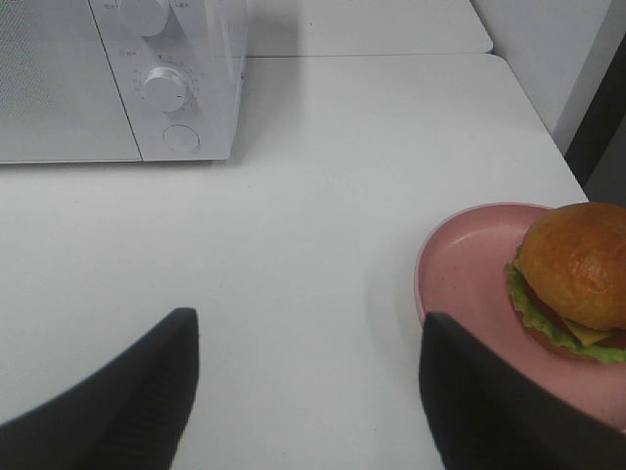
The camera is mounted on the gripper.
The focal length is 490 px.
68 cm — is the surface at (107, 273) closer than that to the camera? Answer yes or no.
yes

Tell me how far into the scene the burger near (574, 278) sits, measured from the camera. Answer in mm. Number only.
331

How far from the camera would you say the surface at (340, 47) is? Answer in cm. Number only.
70.1

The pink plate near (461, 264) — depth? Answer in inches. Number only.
17.1

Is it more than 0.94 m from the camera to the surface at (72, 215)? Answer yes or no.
no

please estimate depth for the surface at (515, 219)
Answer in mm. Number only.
455

